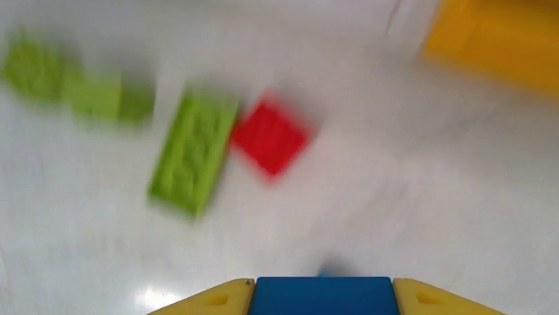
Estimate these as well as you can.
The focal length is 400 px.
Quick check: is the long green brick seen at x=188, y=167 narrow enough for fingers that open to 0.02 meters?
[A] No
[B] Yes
A
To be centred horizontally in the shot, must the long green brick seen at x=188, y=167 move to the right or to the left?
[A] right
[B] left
A
